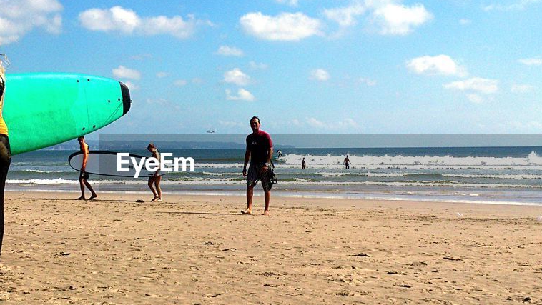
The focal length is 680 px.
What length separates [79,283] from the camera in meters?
4.95

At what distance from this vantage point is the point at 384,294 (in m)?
4.91

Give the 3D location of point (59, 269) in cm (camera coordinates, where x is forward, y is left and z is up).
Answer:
(552, 175, -97)

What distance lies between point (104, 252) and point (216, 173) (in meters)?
27.4

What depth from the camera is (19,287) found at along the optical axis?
4.73 meters

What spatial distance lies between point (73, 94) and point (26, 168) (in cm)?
4062

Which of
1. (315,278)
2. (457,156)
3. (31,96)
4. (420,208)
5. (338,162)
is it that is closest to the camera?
(315,278)

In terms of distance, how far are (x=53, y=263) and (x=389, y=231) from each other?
499 cm

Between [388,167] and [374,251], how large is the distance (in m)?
40.0

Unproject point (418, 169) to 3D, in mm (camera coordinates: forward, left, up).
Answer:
(41573, -8927, -1051)

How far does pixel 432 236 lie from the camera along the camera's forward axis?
8.78 metres

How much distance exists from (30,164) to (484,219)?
48.9 meters

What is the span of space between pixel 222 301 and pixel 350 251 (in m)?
2.86

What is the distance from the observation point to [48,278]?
510cm

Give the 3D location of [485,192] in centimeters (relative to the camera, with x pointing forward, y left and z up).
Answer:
(2147, -666, -125)

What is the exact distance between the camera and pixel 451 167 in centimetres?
4815

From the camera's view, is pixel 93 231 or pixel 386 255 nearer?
pixel 386 255

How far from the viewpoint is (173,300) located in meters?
4.49

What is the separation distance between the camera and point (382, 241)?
8128mm

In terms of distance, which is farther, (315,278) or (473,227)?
(473,227)

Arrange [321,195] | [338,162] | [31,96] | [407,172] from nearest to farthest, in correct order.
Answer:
[31,96], [321,195], [407,172], [338,162]

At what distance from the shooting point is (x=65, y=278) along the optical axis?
513cm
